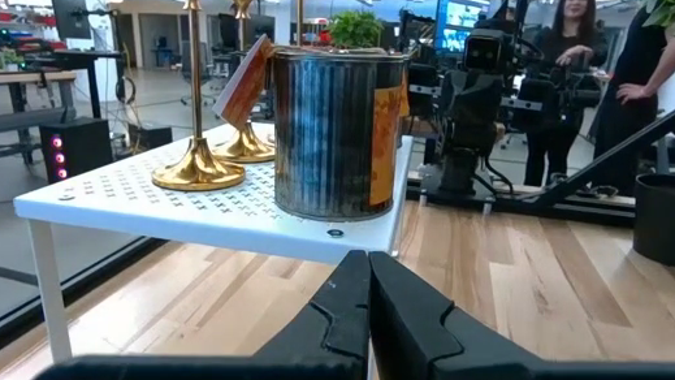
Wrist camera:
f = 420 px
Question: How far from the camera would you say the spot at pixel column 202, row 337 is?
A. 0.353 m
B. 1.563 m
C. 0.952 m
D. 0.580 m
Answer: A

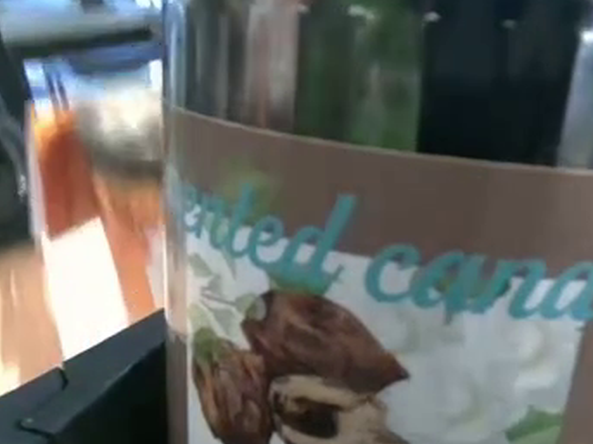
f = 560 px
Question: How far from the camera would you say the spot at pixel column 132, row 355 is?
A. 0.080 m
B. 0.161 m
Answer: A

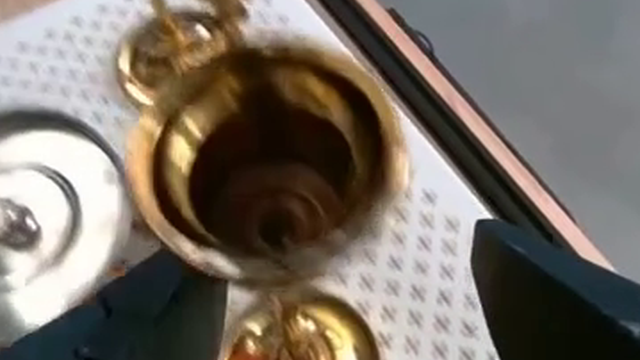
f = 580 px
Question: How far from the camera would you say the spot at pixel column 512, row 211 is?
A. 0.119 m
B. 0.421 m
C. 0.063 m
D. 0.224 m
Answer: B

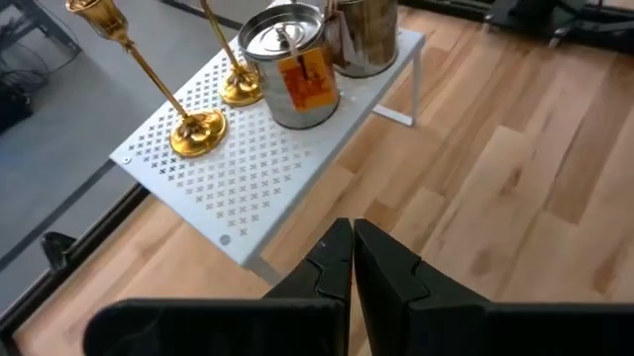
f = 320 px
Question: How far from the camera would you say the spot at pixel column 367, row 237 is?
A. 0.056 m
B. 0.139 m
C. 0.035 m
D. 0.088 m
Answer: D

